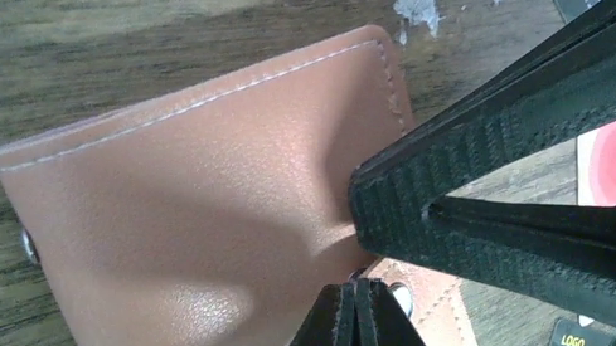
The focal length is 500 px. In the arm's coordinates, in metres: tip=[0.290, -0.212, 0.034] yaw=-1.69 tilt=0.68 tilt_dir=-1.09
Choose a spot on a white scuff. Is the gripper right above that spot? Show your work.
White scuff: pixel (416, 5)
Going straight down, the gripper lands at: (293, 272)
Error right in the image ≈ 0.037 m
Error up in the image ≈ 0.065 m
Image right, in the arm's axes = (cos(yaw), sin(yaw)) = (cos(-1.69), sin(-1.69)) = (-0.119, -0.993)
Image up, in the arm's axes = (-sin(yaw), cos(yaw)) = (0.993, -0.119)
Move = error right · image right + error up · image up = 0.037 · (-0.119, -0.993) + 0.065 · (0.993, -0.119) = (0.060, -0.044) m
Target = tip + move = (0.290, -0.212) + (0.060, -0.044) = (0.350, -0.256) m
Distance to move = √(0.060² + (-0.044)²) = 0.074 m
Lined up (within 0.02 m)? 0.074 ≥ 0.02, so no
